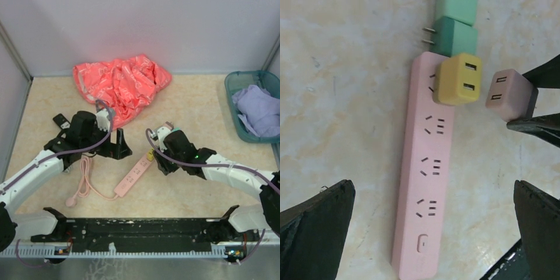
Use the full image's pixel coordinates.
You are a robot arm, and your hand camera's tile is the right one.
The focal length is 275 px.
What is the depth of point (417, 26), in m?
0.29
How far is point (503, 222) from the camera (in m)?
0.36
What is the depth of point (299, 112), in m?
0.25
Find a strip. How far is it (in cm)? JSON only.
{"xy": [426, 171], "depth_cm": 27.6}
